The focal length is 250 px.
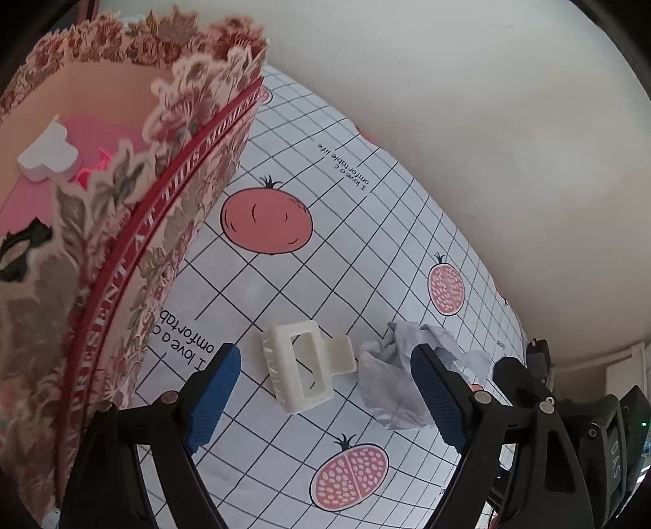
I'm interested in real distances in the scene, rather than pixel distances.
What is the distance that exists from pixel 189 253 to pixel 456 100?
33.7 cm

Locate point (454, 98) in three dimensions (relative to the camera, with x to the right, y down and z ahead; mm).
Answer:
(164, -225, 220)

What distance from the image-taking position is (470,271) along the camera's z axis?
0.960 feet

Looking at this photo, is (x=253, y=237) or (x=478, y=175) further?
(x=478, y=175)

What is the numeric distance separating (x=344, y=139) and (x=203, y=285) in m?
0.22

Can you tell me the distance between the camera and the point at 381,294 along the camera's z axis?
21.4 cm

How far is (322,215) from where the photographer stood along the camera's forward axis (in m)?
0.21

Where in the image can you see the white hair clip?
(303, 368)

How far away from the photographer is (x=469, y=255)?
0.30 meters

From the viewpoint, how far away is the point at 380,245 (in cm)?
23.0

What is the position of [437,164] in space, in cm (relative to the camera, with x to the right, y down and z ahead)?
(16.5, -16.5, 30.8)

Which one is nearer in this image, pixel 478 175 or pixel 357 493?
pixel 357 493

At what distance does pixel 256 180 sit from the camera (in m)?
0.19

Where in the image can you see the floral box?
[134, 227]

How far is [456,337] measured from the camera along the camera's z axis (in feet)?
0.80

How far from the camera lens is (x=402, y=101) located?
252mm

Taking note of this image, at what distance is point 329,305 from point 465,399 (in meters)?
0.13

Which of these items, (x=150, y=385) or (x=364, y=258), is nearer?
(x=150, y=385)

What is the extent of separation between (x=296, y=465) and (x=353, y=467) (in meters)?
0.05
